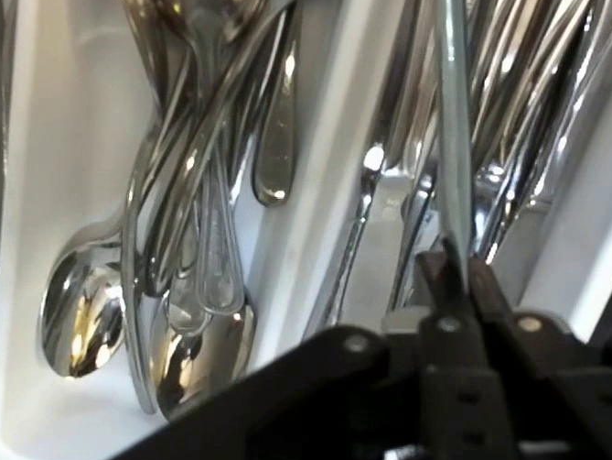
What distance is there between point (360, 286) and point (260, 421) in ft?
0.508

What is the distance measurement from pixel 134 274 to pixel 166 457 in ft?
0.571

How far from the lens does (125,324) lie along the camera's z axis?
26.7 centimetres

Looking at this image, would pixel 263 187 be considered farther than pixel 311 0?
Yes

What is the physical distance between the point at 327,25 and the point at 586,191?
10.2 centimetres

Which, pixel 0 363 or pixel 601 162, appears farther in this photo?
pixel 0 363

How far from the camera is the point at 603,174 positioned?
21.1 centimetres

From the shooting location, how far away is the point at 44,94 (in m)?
0.213

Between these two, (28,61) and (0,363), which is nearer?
(28,61)

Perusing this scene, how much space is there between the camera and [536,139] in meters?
0.222

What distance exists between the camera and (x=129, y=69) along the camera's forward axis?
239 millimetres

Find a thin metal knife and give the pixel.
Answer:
[452,92]

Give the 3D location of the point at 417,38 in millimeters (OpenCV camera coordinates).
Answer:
(36, -61, 214)

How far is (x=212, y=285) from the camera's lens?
0.848 ft

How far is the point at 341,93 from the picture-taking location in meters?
0.194

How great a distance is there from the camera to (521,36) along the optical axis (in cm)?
21.3

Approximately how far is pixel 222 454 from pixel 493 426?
0.121 feet

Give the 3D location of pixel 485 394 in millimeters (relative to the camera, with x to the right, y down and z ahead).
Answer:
(26, 24, 95)
